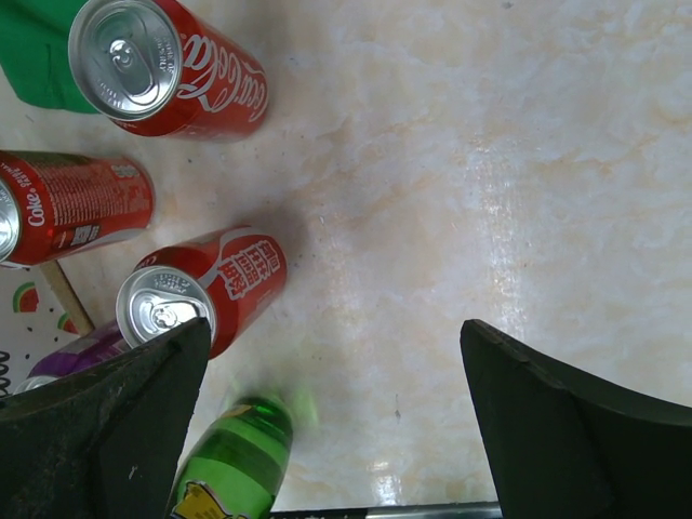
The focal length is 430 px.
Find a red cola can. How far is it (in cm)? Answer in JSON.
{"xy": [222, 276], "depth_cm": 21.7}
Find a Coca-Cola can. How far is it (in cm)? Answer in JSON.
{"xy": [152, 67], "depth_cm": 18.6}
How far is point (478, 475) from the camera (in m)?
0.333
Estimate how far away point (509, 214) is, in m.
0.288
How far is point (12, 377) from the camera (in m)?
0.285
